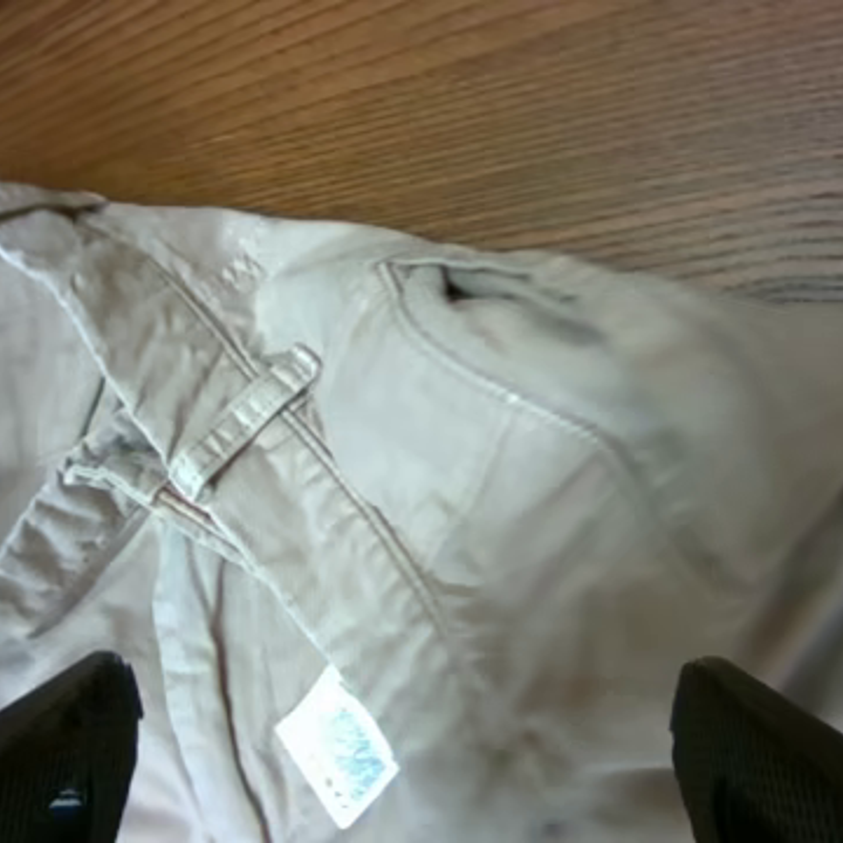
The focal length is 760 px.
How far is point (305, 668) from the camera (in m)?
0.228
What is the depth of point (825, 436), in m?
0.180
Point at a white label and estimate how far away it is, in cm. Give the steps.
Location: (329, 734)
Opposite edges: (304, 696), (373, 799)
Apparent span = sqrt((373 - 304)^2 + (799 - 696)^2) = 124 px
Actual span ≈ 3.5 cm
Distance from the camera = focal length * actual span / apparent span = 760 * 3.5 / 124 = 21.5 cm
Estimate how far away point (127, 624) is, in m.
0.255
